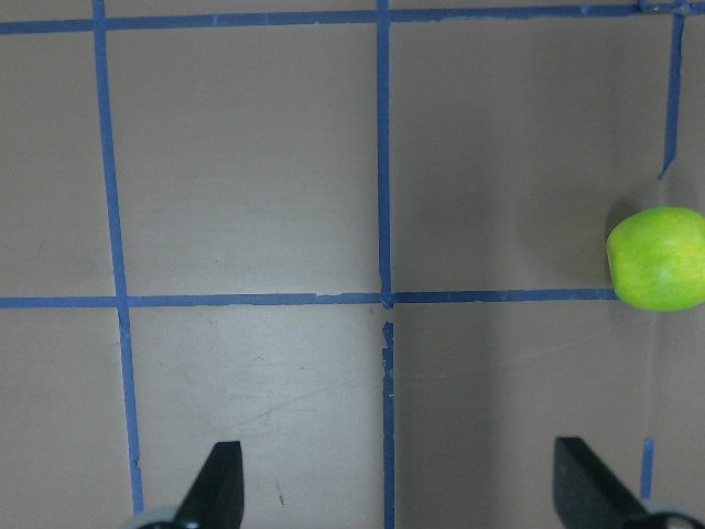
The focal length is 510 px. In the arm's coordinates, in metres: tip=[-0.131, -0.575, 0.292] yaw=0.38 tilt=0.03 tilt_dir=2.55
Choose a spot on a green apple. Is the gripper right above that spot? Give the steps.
Green apple: pixel (654, 247)
Where the gripper would land: (376, 300)
Gap right in the image ≈ 0.211 m
Gap up in the image ≈ 0.047 m
Image right, in the arm's axes = (cos(yaw), sin(yaw)) = (cos(0.38), sin(0.38)) = (0.929, 0.371)
Image up, in the arm's axes = (-sin(yaw), cos(yaw)) = (-0.371, 0.929)
Move = gap right × image right + gap up × image up = 0.211 × (0.929, 0.371) + 0.047 × (-0.371, 0.929) = (0.179, 0.122) m
Goal = tip + move = (-0.131, -0.575) + (0.179, 0.122) = (0.048, -0.453) m
Length of the move = √(0.179² + 0.122²) = 0.217 m
Lined up (within 0.02 m)? 0.217 ≥ 0.02, so no
